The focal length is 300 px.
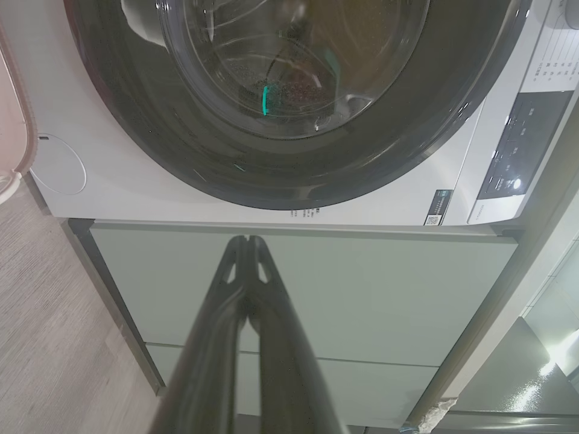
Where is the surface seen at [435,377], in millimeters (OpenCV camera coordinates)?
(393, 436, 814)

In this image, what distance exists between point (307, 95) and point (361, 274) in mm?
352

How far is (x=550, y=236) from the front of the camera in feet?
1.649

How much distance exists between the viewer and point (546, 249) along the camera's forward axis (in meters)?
0.520

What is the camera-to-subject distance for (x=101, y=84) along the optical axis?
347 mm

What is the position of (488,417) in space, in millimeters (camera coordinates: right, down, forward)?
(569, 574, 853)

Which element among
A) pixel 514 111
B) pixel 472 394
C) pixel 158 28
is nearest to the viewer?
pixel 158 28

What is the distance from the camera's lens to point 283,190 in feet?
1.413

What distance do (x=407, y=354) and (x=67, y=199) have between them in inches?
32.85

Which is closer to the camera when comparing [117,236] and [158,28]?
[158,28]

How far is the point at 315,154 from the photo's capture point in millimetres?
415

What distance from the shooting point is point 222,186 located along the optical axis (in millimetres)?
424

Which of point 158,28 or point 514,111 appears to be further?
point 514,111

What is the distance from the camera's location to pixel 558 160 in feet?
1.524

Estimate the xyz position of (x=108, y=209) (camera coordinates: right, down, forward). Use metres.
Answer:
(-0.335, -0.015, 0.512)

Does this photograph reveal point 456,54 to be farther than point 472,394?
No

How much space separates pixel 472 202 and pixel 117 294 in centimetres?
77.5

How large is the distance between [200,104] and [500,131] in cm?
41.6

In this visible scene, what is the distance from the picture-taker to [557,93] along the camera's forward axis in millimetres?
410

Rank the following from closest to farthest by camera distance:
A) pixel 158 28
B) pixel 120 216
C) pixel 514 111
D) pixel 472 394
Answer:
pixel 158 28 < pixel 514 111 < pixel 120 216 < pixel 472 394

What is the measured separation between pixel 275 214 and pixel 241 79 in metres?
0.214

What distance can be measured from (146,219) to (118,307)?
1.186ft

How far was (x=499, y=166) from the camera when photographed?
1.513 feet
